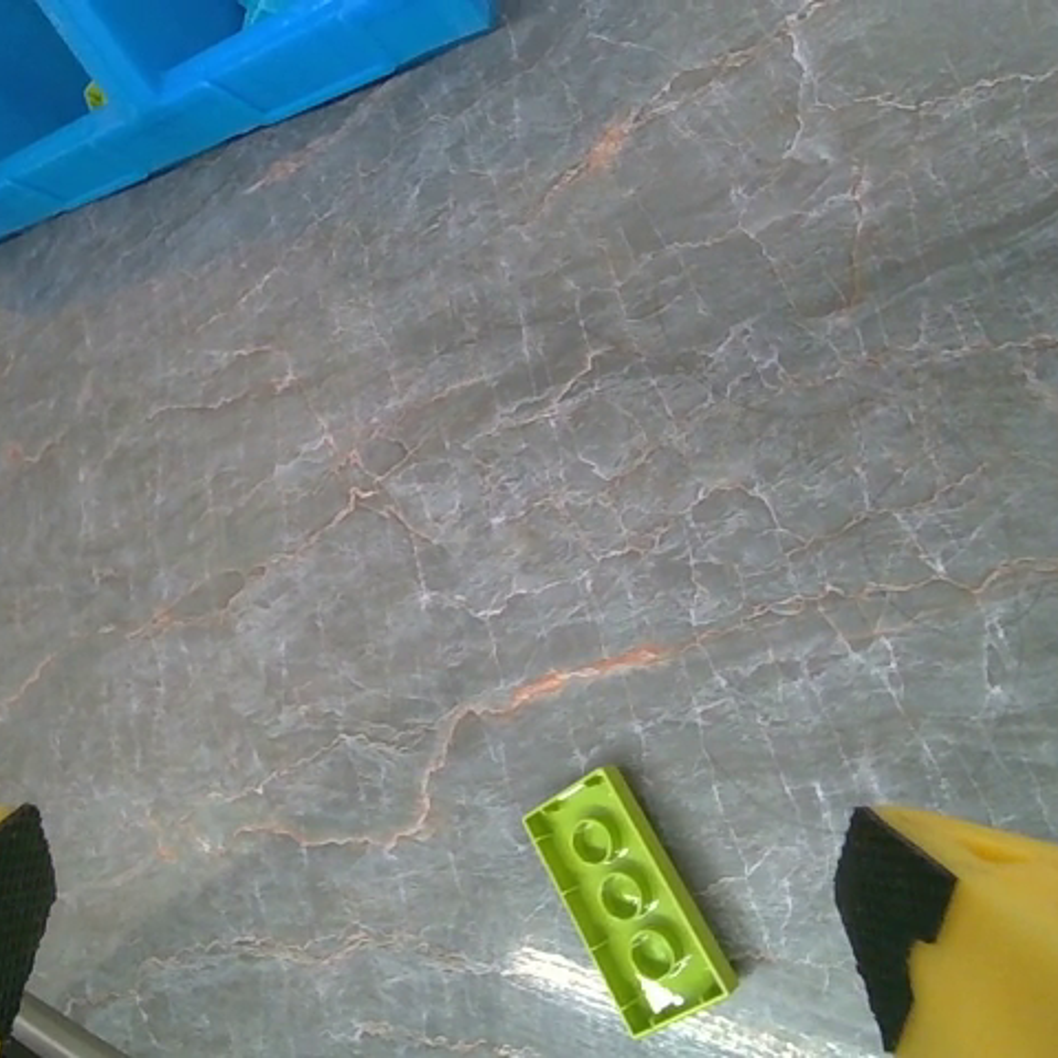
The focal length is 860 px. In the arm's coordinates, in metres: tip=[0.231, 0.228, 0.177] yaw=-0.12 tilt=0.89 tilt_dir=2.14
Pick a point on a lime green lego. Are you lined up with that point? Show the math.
Lime green lego: at (662, 964)
Spot straight below the gripper: (834, 756)
Offset right in the image ≈ -0.046 m
Offset up in the image ≈ -0.056 m
Image right, in the arm's axes = (cos(yaw), sin(yaw)) = (cos(-0.12), sin(-0.12)) = (0.993, -0.120)
Image up, in the arm's axes = (-sin(yaw), cos(yaw)) = (0.120, 0.993)
Move = offset right × image right + offset up × image up = -0.046 × (0.993, -0.120) + (-0.056) × (0.120, 0.993) = (-0.052, -0.050) m
Target = tip + move = (0.231, 0.228) + (-0.052, -0.050) = (0.179, 0.178) m
Length of the move = √((-0.052)² + (-0.050)²) = 0.072 m
Lined up (within 0.02 m)? 0.072 ≥ 0.02, so no
